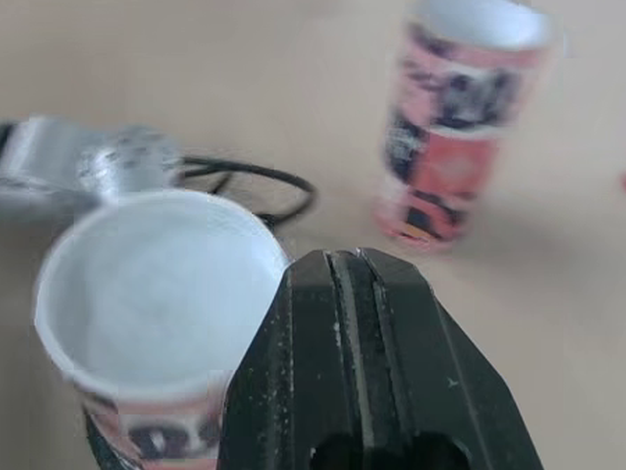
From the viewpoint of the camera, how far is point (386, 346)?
6.6cm

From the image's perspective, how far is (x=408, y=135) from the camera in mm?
299

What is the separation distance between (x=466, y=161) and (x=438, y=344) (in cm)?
25.8

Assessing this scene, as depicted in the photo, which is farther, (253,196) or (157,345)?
(253,196)

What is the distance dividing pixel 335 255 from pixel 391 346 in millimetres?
19

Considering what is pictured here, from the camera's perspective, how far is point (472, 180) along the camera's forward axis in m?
0.321

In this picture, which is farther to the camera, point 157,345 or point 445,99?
point 445,99

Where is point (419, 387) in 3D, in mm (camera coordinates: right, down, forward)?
(12, 17, 62)

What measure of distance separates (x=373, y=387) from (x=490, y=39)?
0.262m

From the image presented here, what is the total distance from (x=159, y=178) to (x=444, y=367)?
10.21 inches

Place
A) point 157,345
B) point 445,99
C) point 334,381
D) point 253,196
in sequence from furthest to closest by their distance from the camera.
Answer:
point 253,196 > point 445,99 > point 157,345 > point 334,381

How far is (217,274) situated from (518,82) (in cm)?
19.0

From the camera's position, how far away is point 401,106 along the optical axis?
0.950 ft

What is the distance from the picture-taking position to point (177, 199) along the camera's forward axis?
0.572 feet

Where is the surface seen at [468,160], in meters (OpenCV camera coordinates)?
(0.087, -0.042, 0.307)

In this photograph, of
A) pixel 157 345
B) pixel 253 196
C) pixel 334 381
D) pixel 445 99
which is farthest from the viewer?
pixel 253 196

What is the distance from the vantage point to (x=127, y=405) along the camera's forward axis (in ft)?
0.469

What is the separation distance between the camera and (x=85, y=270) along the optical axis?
164mm

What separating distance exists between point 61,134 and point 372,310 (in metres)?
0.288

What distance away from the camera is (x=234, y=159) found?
0.401 meters

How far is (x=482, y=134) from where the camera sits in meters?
0.294

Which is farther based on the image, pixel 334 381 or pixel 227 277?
pixel 227 277

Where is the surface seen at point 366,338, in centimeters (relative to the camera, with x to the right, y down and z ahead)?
(0.6, 1.2, 6.7)
